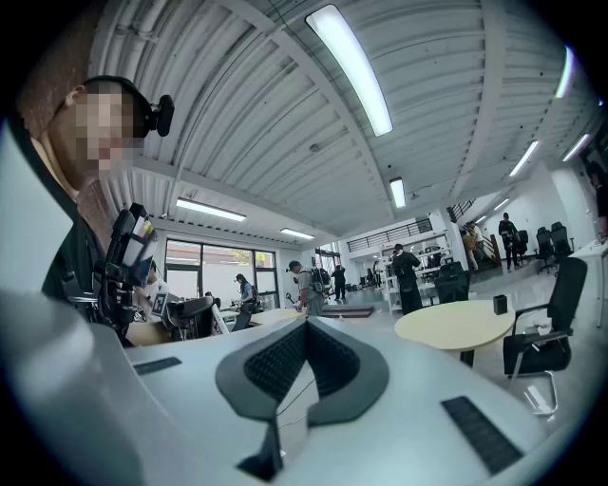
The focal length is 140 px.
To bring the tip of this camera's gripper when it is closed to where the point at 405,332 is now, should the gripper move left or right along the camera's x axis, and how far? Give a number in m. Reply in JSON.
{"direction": "right", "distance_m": 0.802}

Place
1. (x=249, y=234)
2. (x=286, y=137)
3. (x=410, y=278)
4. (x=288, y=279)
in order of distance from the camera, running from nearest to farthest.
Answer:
(x=286, y=137) < (x=410, y=278) < (x=249, y=234) < (x=288, y=279)

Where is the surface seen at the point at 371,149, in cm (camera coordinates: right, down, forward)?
(92.6, -140.6, 171.1)

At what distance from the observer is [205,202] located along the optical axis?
2.348 metres

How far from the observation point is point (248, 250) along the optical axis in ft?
14.923

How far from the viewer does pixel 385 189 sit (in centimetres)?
249.4

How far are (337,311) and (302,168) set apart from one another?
4.319 m

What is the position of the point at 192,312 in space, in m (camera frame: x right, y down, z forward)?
(-0.260, 0.148, 0.258)

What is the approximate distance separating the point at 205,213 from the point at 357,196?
334.7cm

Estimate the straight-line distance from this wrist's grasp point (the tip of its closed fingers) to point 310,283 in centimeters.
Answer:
233.3

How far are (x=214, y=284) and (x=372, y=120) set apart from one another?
4602 mm

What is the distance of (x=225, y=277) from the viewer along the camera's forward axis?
3.809 metres

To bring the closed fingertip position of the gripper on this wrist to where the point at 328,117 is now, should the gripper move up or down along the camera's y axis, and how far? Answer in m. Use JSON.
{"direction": "up", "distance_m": 1.488}

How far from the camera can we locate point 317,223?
4.059 metres

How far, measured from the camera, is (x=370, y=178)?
93.21 inches

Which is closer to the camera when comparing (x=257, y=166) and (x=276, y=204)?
(x=257, y=166)

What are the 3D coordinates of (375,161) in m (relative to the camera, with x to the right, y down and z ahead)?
(1.031, -1.293, 1.846)

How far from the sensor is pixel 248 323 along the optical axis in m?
1.835

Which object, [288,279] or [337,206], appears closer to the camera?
[337,206]

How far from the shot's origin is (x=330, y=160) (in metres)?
1.909

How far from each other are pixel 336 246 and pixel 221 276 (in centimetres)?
474.9

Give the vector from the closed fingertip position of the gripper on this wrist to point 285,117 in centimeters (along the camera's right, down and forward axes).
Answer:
(-22.1, -143.6, 109.3)

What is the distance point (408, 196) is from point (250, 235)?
4634 mm

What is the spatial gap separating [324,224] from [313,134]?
2.930 m

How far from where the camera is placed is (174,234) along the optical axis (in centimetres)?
278.8

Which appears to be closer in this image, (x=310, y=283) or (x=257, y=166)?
(x=257, y=166)

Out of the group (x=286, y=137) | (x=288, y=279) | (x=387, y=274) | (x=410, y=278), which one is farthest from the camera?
(x=288, y=279)
